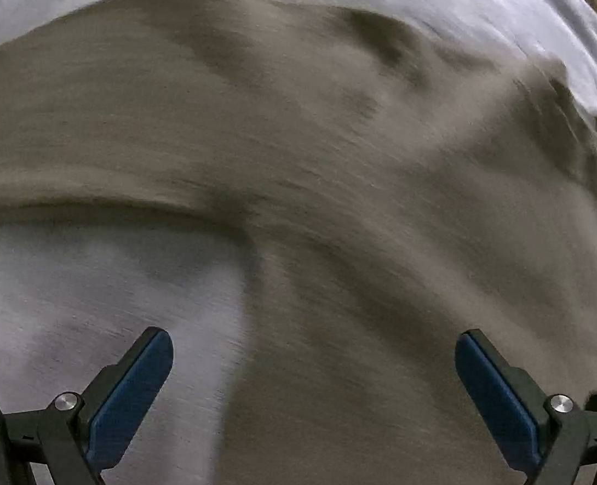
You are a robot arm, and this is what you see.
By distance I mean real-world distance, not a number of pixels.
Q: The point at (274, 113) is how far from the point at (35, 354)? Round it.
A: Best guess: 21 cm.
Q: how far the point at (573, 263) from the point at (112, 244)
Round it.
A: Approximately 35 cm.
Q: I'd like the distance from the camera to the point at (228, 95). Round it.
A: 19 cm or so.
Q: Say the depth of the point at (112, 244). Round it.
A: That's 17 cm.
